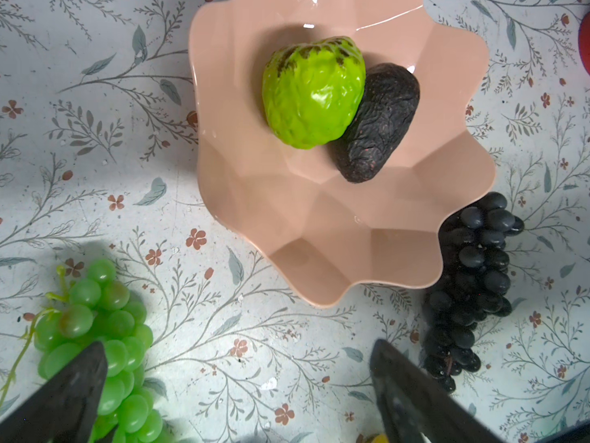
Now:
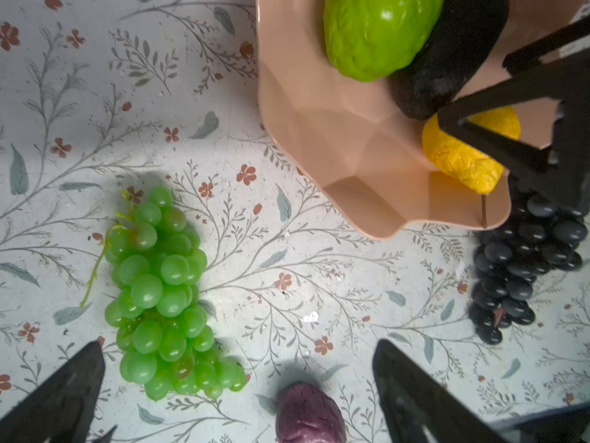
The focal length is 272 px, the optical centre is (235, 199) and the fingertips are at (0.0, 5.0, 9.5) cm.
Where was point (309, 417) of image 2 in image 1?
out of view
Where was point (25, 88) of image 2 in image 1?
out of view
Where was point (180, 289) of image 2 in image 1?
[117, 380]
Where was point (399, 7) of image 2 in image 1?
[326, 91]
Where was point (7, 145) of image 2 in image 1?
out of view
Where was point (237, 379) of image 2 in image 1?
out of view
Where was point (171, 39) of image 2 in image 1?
[116, 109]
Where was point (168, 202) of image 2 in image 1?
[109, 275]
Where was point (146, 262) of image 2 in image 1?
[78, 350]
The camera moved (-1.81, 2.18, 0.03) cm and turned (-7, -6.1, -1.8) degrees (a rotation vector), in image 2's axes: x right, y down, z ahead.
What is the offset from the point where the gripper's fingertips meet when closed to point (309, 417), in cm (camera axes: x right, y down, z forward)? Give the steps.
Same point in image 1: out of view, so can't triangulate
Depth ≈ 21.7 cm
Right of the camera ≈ 5.9 cm
Down from the camera ≈ 16.2 cm
From the fingertips = (right, down, depth) - fingertips = (5.9, 16.2, 21.7) - (0.0, 5.0, 9.5) = (5.9, 11.2, 12.2) cm
Between the fingers? no
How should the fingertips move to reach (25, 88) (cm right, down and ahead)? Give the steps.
Same point in image 1: out of view, so can't triangulate
Depth ≈ 20.0 cm
Right of the camera ≈ -15.5 cm
Down from the camera ≈ -7.7 cm
From the fingertips = (right, down, depth) - fingertips = (-15.5, -7.7, 20.0) - (0.0, 5.0, 9.5) = (-15.5, -12.7, 10.5) cm
Between the fingers? no
